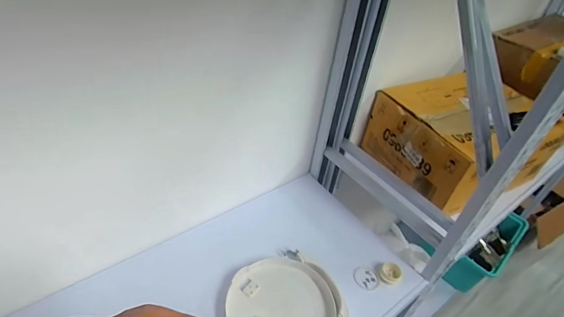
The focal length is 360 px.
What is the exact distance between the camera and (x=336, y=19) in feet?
2.382

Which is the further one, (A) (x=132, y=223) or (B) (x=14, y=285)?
(A) (x=132, y=223)

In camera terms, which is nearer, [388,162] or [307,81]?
[307,81]

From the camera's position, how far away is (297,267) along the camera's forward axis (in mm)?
764

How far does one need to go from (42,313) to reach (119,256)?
15.7cm

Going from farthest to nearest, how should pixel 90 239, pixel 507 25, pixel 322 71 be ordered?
pixel 507 25 > pixel 322 71 > pixel 90 239

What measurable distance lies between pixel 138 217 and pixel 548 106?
0.755 meters

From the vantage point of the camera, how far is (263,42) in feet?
2.333

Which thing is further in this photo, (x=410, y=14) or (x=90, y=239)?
(x=410, y=14)

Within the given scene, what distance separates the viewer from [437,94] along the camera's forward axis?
3.401 feet

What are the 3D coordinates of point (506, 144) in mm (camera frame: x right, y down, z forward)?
(382, -25, 605)

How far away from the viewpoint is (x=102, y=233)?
2.351 ft

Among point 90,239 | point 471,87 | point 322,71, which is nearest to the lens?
point 471,87

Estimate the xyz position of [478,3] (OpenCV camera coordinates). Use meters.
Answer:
(0.327, -0.257, 0.592)

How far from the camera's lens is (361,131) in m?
1.110

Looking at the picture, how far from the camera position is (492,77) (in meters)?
0.612

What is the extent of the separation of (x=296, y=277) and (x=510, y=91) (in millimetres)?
981

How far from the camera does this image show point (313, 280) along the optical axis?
74.7cm

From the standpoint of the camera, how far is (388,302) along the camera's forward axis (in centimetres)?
73.7

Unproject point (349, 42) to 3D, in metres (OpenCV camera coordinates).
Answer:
(0.144, -0.247, 0.760)

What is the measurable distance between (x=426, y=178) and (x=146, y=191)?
0.689 meters

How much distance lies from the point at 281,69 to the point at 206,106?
177mm

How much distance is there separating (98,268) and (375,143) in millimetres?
783
